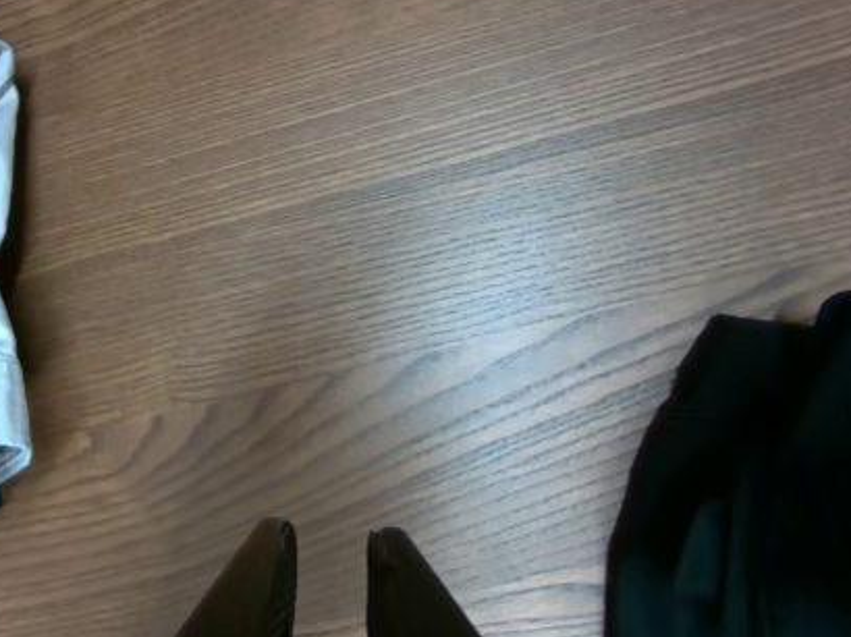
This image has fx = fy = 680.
You point straight at the dark cloth at column 802, row 565 after moving 21 cm to the right and 16 cm down.
